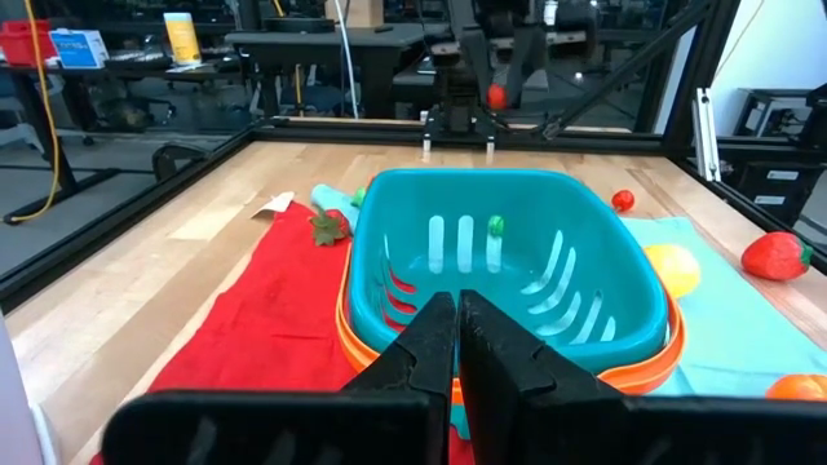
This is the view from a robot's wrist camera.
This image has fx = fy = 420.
Which direction and how far sideways to align the fingertips with the strawberry near 777,256? Tell me briefly.
Answer:
Something like 30.9 cm to the right.
Which side of the fingers is the red cloth near 262,346 on, and how far over? Reply in plain English.
Answer:
11.9 cm to the left to line up with the red cloth near 262,346.
How much does the wrist need to advance for the fingertips to be even with the strawberry near 777,256? Tell me briefly.
Answer:
About 24.5 cm along the axis.
In which direction and by how much should the end effector translate sideways to align with the small teal plastic basket near 564,271? Tell me briefly.
Answer:
Around 10.4 cm to the right.
